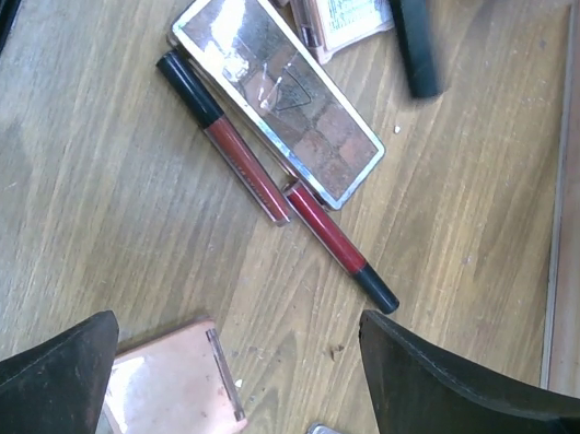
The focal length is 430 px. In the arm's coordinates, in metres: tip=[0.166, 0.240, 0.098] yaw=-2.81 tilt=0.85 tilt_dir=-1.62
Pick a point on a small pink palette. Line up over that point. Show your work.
Small pink palette: pixel (171, 398)
Going straight down, the gripper lands at: (179, 287)
Offset right in the image ≈ -0.009 m
Offset up in the image ≈ -0.056 m
Image right, in the arm's axes = (cos(yaw), sin(yaw)) = (cos(-2.81), sin(-2.81)) = (-0.946, -0.326)
Image up, in the arm's axes = (-sin(yaw), cos(yaw)) = (0.326, -0.946)
Move = offset right × image right + offset up × image up = -0.009 × (-0.946, -0.326) + (-0.056) × (0.326, -0.946) = (-0.010, 0.056) m
New position = tip + move = (0.166, 0.240) + (-0.010, 0.056) = (0.156, 0.296) m
Distance to move = √((-0.010)² + 0.056²) = 0.057 m
Lined up before the move (within 0.02 m)? 0.057 ≥ 0.02, so no
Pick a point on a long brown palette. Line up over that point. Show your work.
Long brown palette: pixel (572, 327)
Going straight down, the gripper lands at: (179, 287)
Offset right in the image ≈ 0.293 m
Offset up in the image ≈ -0.048 m
Image right, in the arm's axes = (cos(yaw), sin(yaw)) = (cos(-2.81), sin(-2.81)) = (-0.946, -0.326)
Image up, in the arm's axes = (-sin(yaw), cos(yaw)) = (0.326, -0.946)
Move = offset right × image right + offset up × image up = 0.293 × (-0.946, -0.326) + (-0.048) × (0.326, -0.946) = (-0.293, -0.050) m
New position = tip + move = (0.166, 0.240) + (-0.293, -0.050) = (-0.127, 0.190) m
Distance to move = √((-0.293)² + (-0.050)²) = 0.297 m
Lined up before the move (within 0.02 m)? 0.297 ≥ 0.02, so no
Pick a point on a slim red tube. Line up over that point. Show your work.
Slim red tube: pixel (300, 197)
Going straight down, the gripper lands at: (179, 287)
Offset right in the image ≈ 0.066 m
Offset up in the image ≈ 0.047 m
Image right, in the arm's axes = (cos(yaw), sin(yaw)) = (cos(-2.81), sin(-2.81)) = (-0.946, -0.326)
Image up, in the arm's axes = (-sin(yaw), cos(yaw)) = (0.326, -0.946)
Move = offset right × image right + offset up × image up = 0.066 × (-0.946, -0.326) + 0.047 × (0.326, -0.946) = (-0.047, -0.066) m
New position = tip + move = (0.166, 0.240) + (-0.047, -0.066) = (0.119, 0.174) m
Distance to move = √((-0.047)² + (-0.066)²) = 0.081 m
Lined up before the move (within 0.02 m)? 0.081 ≥ 0.02, so no
